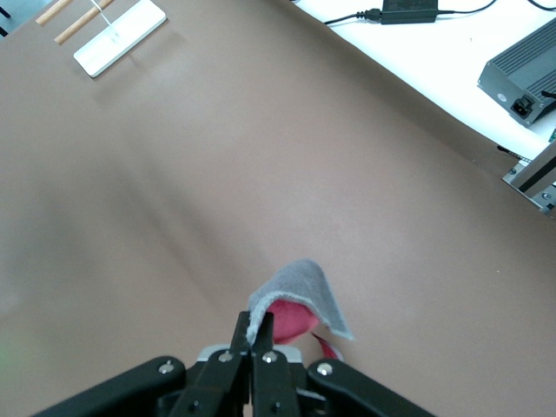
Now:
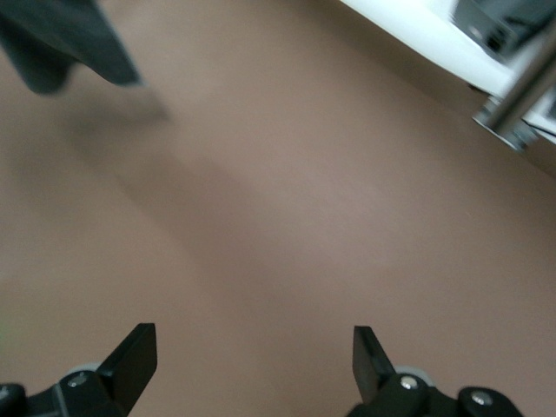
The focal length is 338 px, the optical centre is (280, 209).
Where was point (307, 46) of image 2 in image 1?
[342, 98]
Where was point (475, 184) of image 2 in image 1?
[505, 242]
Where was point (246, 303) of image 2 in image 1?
hidden
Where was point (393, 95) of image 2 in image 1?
[424, 150]
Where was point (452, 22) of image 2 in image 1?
[480, 87]
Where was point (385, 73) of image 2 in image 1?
[416, 129]
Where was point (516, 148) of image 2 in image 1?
[542, 207]
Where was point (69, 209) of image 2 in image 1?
[96, 237]
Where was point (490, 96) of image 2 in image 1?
[519, 160]
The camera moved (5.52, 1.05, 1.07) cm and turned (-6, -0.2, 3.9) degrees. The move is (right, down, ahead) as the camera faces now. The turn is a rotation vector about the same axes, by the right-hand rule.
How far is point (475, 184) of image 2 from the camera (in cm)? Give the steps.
In image 1: (505, 242)
Lens distortion: small
With the camera's turn undone = (505, 242) rotated by (6, 0.2, -3.9) degrees = (507, 191)
Disparity in x = 507 - 475 = 32 px
Pixels from centre = 507 - 280 = 227 px
Depth = (focal length · move right - pixels from centre · move ahead) / disparity = (338 · 5.52 - 227 · 1.07) / 32 = (1865.76 - 242.89) / 32 = 1622.87 / 32 = 50.7 cm
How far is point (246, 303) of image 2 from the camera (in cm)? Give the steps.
In image 1: hidden, so can't triangulate
Estimated depth ≈ 53.5 cm
